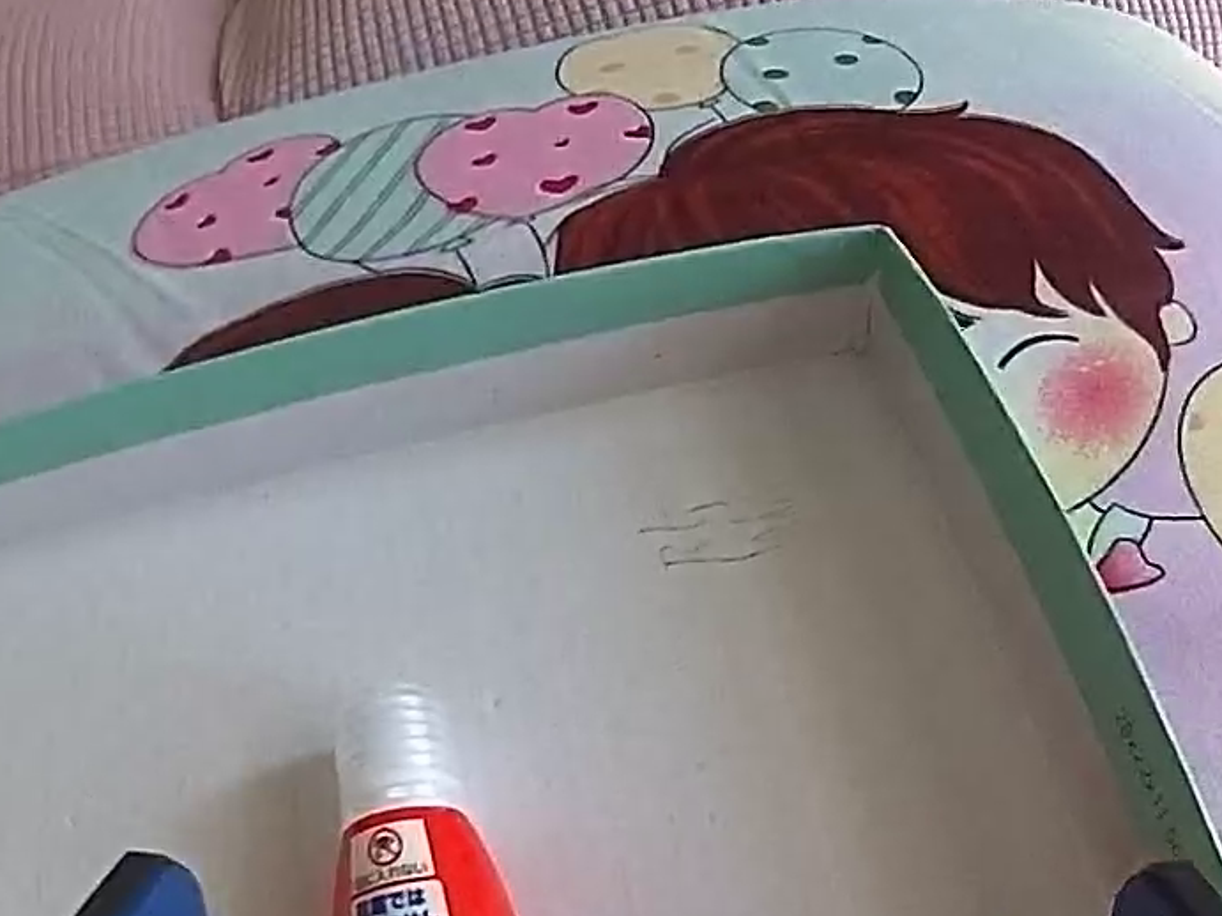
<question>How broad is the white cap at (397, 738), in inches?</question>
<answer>0.7in</answer>
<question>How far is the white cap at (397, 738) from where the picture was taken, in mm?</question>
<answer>157mm</answer>
